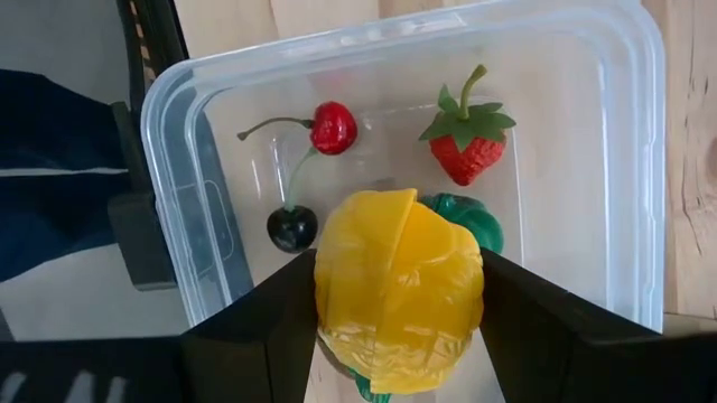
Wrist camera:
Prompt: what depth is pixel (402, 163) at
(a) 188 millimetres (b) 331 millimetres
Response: (a) 188 millimetres

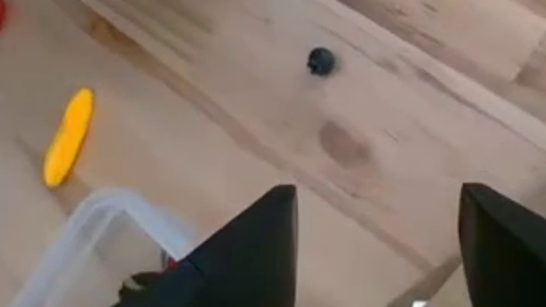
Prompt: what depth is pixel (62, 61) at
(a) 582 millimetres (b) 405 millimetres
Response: (b) 405 millimetres

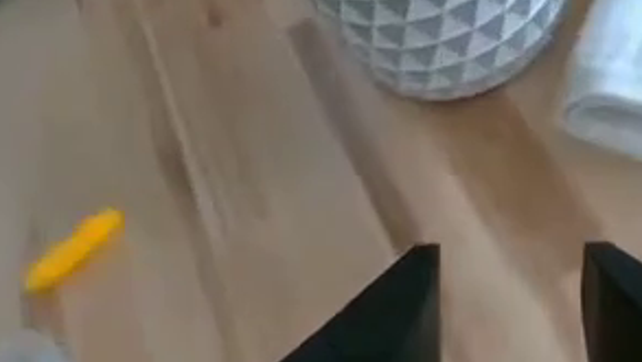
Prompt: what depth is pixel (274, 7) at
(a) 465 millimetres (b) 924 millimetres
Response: (a) 465 millimetres

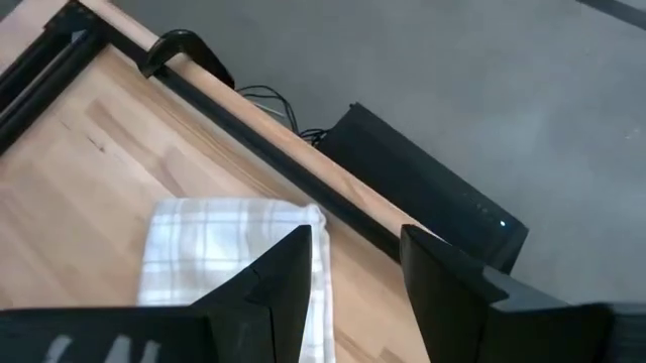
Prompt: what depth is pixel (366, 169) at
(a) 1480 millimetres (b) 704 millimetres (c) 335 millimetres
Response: (b) 704 millimetres

